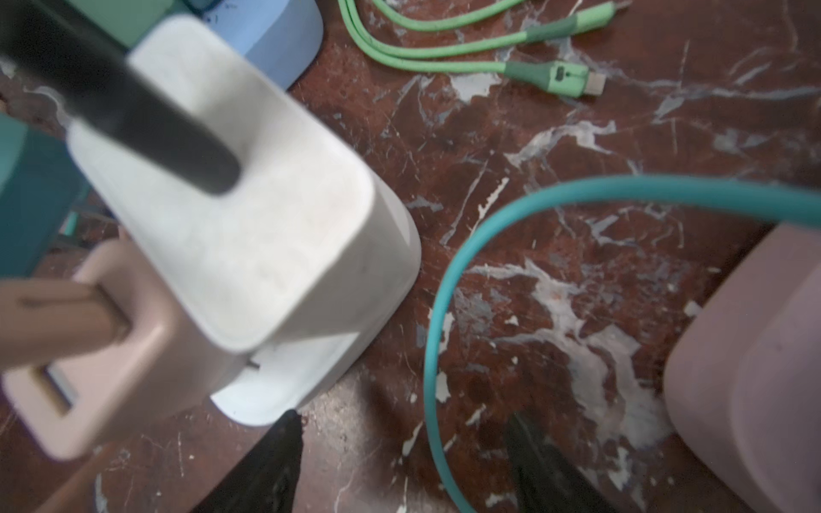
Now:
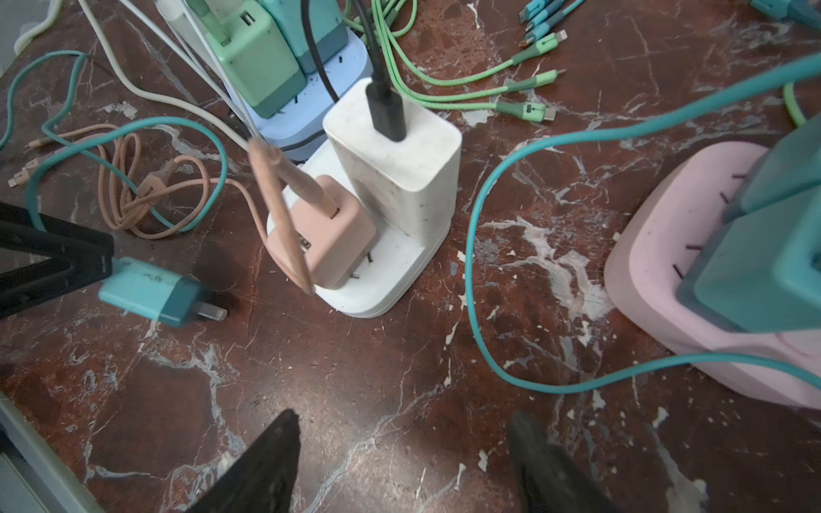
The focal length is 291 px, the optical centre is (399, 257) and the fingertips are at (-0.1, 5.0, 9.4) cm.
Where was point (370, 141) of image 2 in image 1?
[158, 188]
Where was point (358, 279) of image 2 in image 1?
[258, 369]
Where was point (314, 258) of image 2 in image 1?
[78, 434]
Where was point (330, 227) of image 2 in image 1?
[116, 366]
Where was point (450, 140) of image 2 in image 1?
[345, 201]
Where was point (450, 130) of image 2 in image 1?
[348, 173]
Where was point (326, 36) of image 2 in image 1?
out of view
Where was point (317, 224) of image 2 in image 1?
[89, 366]
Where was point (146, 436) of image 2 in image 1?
out of view
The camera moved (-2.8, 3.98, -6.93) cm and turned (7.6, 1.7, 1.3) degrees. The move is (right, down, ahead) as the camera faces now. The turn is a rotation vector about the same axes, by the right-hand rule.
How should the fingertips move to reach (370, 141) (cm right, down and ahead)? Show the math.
Match in image 1: (158, 188)
Lens distortion: small
With the camera's turn undone = (158, 188) rotated by (-7.6, -1.7, -1.3) degrees = (147, 232)
Parallax in x = 147 - 370 = -223 px
Pixels from centre = 147 - 399 = -252 px
Depth = (focal length * move right - pixels from centre * move ahead) / parallax = (291 * (-2.8) - (-252) * (-6.93)) / (-223) = (-814.8 - 1746.36) / (-223) = -2561.16 / (-223) = 11.5 cm
Right of the camera ≈ -1.2 cm
Down from the camera ≈ -4.3 cm
Offset = (right, down, depth) - fingertips = (-1.2, -4.3, 11.5) - (-0.1, 5.0, 9.4) = (-1.1, -9.3, 2.1) cm
If I closed now, would that point be between the fingertips? no
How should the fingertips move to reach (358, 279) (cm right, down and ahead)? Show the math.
Match in image 1: (258, 369)
Lens distortion: small
With the camera's turn undone = (258, 369) rotated by (-7.6, -1.7, -1.3) degrees = (241, 422)
Parallax in y = 422 - 279 = 143 px
Pixels from centre = 422 - 257 = 165 px
Depth = (focal length * move down - pixels from centre * move ahead) / parallax = (291 * 3.98 - 165 * (-6.93)) / 143 = (1158.18 - (-1143.45)) / 143 = 2301.63 / 143 = 16.1 cm
Right of the camera = (x - centre x) * depth / focal length = (358 - 399) * 16.1 / 291 = -2.3 cm
Down from the camera = (y - centre y) * depth / focal length = (279 - 257) * 16.1 / 291 = 1.2 cm
Offset = (right, down, depth) - fingertips = (-2.3, 1.2, 16.1) - (-0.1, 5.0, 9.4) = (-2.2, -3.8, 6.7) cm
If I closed now, would that point be between the fingertips? no
